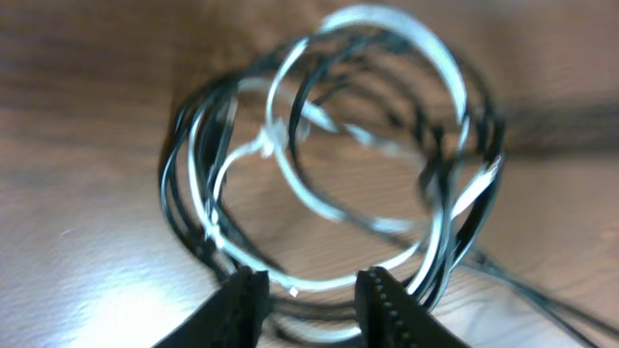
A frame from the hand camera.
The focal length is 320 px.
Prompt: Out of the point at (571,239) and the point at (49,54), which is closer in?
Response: the point at (49,54)

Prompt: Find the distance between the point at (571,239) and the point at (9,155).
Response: around 655 mm

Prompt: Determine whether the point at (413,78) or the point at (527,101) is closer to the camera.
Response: the point at (413,78)

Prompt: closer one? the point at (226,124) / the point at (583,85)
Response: the point at (226,124)

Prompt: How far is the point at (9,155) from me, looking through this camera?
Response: around 146 mm

